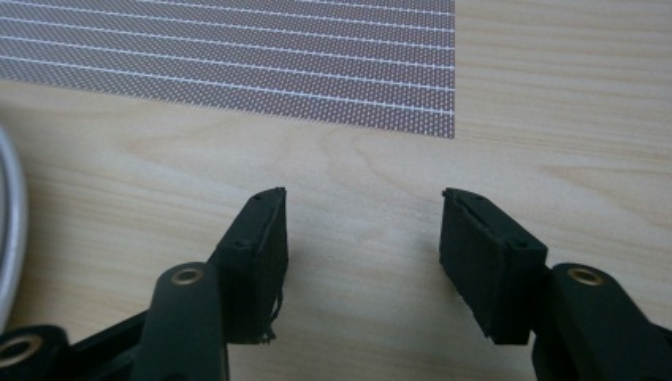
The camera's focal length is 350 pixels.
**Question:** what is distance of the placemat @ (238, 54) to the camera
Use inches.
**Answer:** Roughly 6.2 in from the viewpoint.

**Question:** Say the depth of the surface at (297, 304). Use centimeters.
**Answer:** Approximately 10.4 cm.

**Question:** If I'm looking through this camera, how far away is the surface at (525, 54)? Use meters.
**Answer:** Roughly 0.154 m from the viewpoint.

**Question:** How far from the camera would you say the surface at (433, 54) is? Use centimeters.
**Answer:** I'd estimate 15.4 cm.

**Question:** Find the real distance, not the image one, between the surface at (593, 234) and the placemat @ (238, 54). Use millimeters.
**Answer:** Estimated: 156 mm.

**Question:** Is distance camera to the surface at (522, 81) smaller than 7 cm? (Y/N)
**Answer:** N

